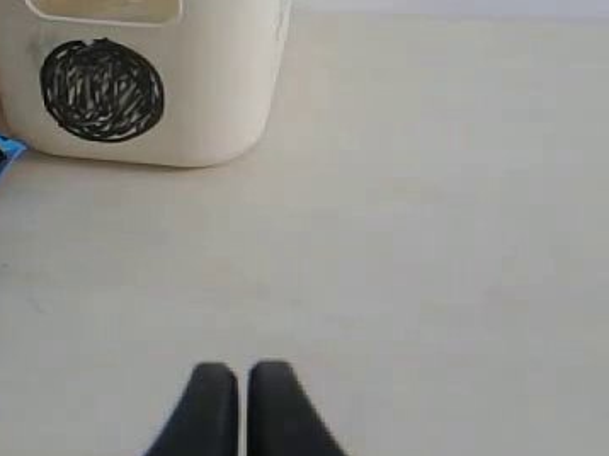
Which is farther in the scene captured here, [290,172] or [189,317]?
[290,172]

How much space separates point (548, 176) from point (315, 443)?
0.42 meters

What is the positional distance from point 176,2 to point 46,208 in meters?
0.13

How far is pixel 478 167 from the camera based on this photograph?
0.49 metres

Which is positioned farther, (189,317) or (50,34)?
(50,34)

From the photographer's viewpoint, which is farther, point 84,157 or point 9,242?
point 84,157

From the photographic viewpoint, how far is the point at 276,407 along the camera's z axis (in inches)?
4.00

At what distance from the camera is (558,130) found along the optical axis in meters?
0.53

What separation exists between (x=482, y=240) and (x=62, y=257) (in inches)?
8.42

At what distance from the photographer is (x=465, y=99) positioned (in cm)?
56.1

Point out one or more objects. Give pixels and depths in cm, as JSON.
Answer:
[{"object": "circle bin", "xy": [208, 12], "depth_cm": 40.6}]

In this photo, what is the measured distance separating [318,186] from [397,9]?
0.25m

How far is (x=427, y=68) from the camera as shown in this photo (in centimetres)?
59.2

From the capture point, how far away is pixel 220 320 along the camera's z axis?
38.3cm

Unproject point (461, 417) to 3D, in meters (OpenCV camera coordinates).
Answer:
(0.063, 0.076, 0.346)

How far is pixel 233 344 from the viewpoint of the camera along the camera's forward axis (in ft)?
1.22

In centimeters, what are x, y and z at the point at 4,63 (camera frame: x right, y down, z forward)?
(-16.3, -8.9, 44.5)

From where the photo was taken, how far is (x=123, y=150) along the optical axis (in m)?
0.47
